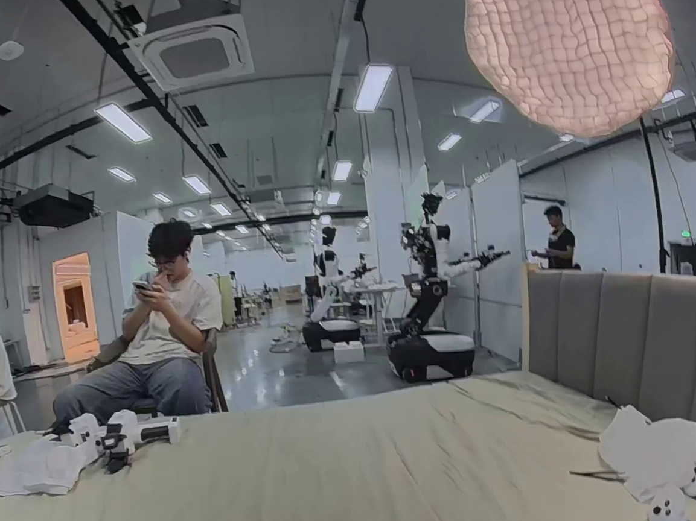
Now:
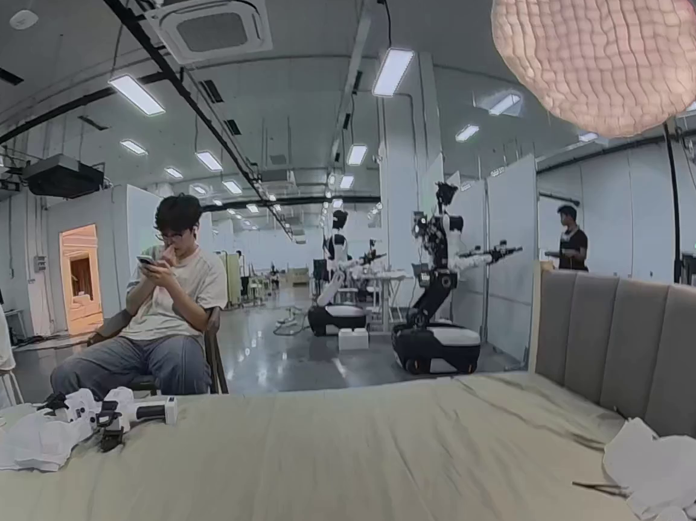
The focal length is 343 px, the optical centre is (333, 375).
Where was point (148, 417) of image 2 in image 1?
[152, 438]
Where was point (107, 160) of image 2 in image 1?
[96, 188]
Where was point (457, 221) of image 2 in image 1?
[444, 230]
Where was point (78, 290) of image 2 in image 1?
[73, 318]
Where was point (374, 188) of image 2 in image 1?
[361, 202]
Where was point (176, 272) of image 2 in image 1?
[171, 296]
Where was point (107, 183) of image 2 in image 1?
[97, 211]
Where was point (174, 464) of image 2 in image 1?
[181, 480]
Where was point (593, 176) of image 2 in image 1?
[577, 175]
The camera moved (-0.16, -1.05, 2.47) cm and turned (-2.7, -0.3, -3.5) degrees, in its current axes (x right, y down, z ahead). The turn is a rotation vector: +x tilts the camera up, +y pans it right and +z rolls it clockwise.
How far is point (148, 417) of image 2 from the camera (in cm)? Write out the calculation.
Same point in image 1: (152, 438)
Lens distortion: too large to triangulate
Depth by eye ≈ 81.4 cm
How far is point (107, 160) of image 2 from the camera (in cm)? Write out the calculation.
Same point in image 1: (96, 188)
Lens distortion: too large to triangulate
Depth by eye ≈ 515.2 cm
